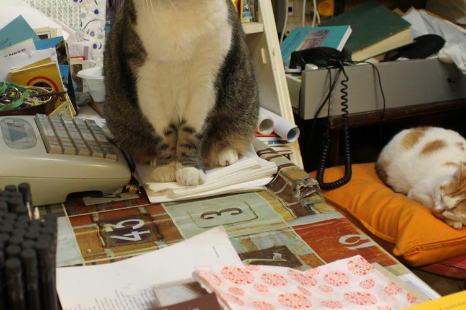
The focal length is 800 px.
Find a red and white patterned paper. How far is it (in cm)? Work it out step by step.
Pixel: (300, 296)
Endpoints: (202, 286), (419, 299)
Span in pixels = sqrt((419 - 202)^2 + (299 - 286)^2) = 217 px
Actual span ≈ 24.1 cm
Distance from the camera = focal length * actual span / span in pixels = 800 * 24.1 / 217 = 88.8 cm
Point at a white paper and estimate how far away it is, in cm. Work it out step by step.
Pixel: (138, 276)
Endpoints: (59, 302), (230, 245)
Span in pixels = sqrt((230 - 59)^2 + (302 - 245)^2) = 180 px
Actual span ≈ 21.2 cm
Distance from the camera = focal length * actual span / span in pixels = 800 * 21.2 / 180 = 94.2 cm
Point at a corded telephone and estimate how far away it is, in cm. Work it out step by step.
Pixel: (330, 64)
Endpoints: (321, 47), (341, 184)
Span in pixels = sqrt((341 - 321)^2 + (184 - 47)^2) = 138 px
Actual span ≈ 31.2 cm
Distance from the camera = focal length * actual span / span in pixels = 800 * 31.2 / 138 = 180.9 cm
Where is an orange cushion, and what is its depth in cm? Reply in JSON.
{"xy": [416, 218], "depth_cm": 150.9}
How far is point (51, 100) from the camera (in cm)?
132.9
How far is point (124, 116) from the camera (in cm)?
123.5
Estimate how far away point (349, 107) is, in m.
1.827
